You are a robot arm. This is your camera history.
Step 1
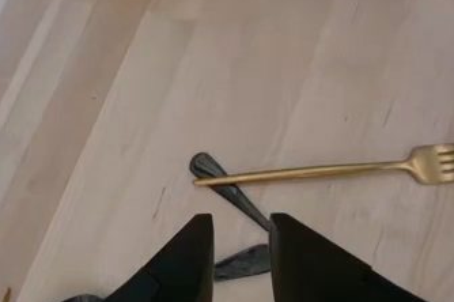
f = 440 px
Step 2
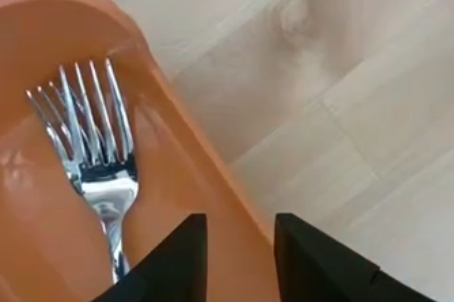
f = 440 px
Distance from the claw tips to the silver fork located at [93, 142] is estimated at 10.3 centimetres.
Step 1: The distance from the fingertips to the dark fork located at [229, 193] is 18.6 centimetres.
